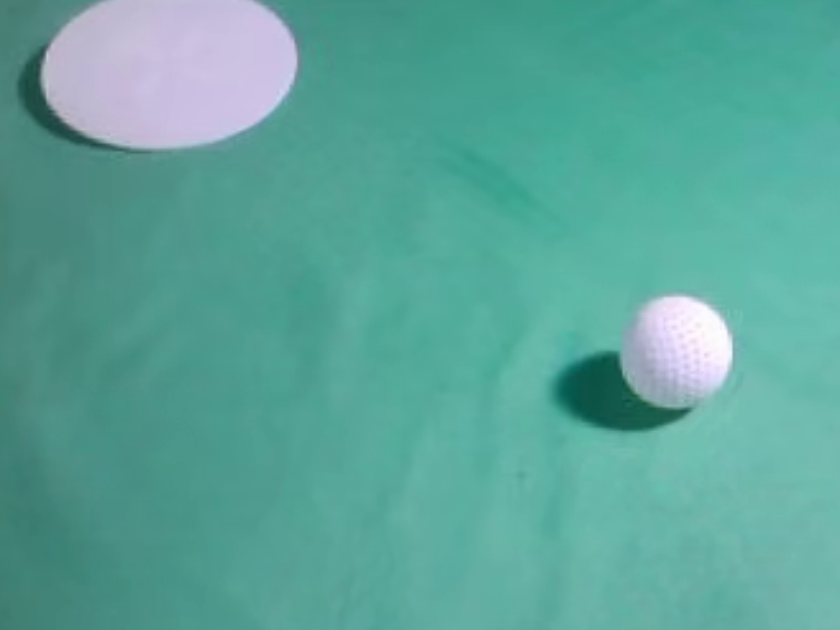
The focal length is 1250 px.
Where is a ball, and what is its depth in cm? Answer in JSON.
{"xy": [674, 349], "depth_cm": 43.9}
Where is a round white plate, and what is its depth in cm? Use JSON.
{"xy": [157, 67], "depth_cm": 64.0}
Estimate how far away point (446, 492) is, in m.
0.442
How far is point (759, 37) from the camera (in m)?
0.643
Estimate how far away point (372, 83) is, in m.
0.628
